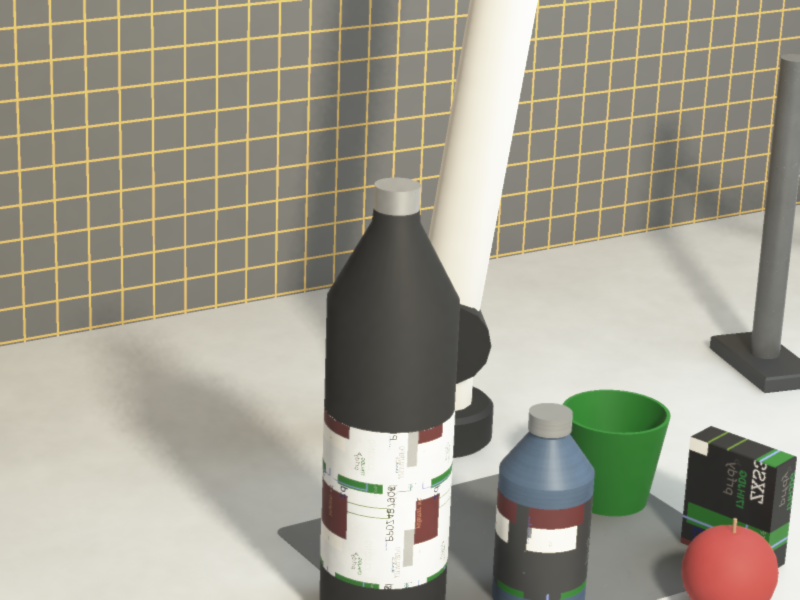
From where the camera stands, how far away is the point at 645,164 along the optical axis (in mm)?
2207

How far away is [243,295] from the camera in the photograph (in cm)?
200.0

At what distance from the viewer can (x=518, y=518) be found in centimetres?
143.9

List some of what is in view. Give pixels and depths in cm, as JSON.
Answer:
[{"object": "bottle", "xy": [543, 512], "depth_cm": 143.1}, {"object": "box", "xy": [738, 488], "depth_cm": 152.5}]

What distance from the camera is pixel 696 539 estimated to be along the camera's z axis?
4.819ft

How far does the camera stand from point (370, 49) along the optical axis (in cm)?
198.2

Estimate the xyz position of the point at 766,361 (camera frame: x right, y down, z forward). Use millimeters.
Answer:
(327, 55, 1875)

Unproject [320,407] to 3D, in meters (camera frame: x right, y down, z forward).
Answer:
(-0.067, 0.091, 1.784)

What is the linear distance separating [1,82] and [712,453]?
69.6cm

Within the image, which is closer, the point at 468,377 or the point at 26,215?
the point at 468,377

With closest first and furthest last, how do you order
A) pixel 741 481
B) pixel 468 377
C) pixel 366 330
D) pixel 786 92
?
1. pixel 366 330
2. pixel 741 481
3. pixel 468 377
4. pixel 786 92

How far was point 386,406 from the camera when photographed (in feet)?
4.473

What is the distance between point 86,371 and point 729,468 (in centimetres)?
60.3

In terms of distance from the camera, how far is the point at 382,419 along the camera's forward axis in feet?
4.485

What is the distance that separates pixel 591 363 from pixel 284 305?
306mm

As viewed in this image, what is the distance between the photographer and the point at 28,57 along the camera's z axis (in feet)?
5.922

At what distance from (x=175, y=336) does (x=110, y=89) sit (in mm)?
234

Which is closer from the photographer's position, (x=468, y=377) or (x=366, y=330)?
(x=366, y=330)
